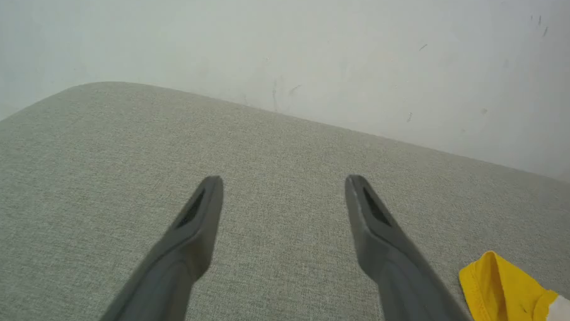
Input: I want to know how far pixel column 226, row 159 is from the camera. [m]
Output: Estimated at 0.324m.
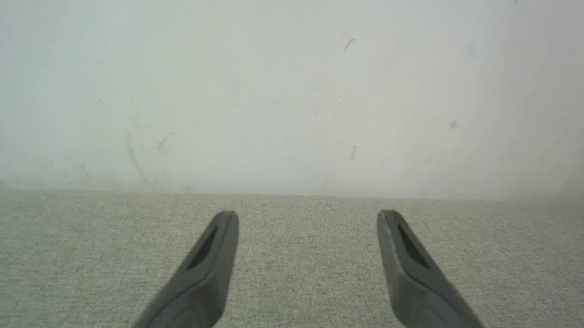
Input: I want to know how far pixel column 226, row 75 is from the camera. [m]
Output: Estimated at 0.382m.
